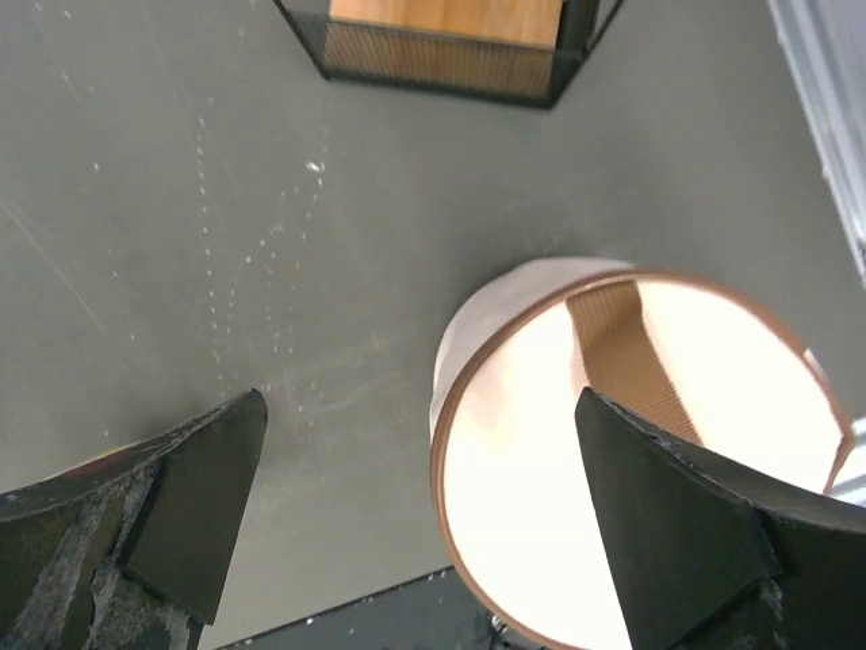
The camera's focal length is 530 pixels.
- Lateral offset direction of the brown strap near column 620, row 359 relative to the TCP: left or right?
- Right.
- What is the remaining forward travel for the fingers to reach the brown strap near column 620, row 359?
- 1.8 in.
